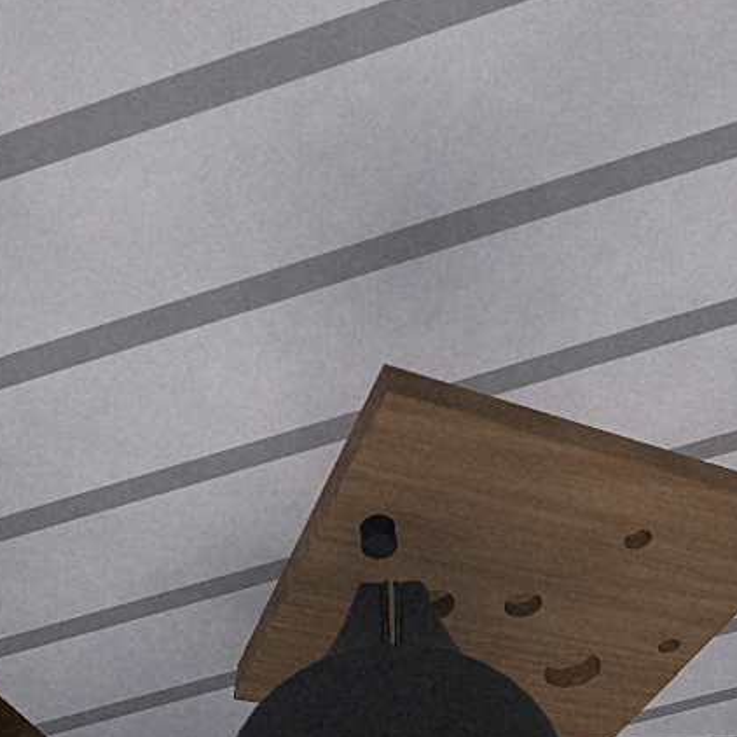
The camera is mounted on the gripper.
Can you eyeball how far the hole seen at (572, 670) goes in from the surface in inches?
~0.3 inches.
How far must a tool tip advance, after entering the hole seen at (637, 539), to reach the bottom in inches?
~0.2 inches.
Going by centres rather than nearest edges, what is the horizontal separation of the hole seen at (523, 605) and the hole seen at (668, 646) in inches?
~2.4 inches.
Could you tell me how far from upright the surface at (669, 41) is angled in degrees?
~90°.
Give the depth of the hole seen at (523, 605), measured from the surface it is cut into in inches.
~0.2 inches.
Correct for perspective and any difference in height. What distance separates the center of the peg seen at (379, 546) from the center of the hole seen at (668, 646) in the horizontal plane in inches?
~4.7 inches.
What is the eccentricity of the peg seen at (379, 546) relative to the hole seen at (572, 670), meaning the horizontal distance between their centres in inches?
~4.0 inches.
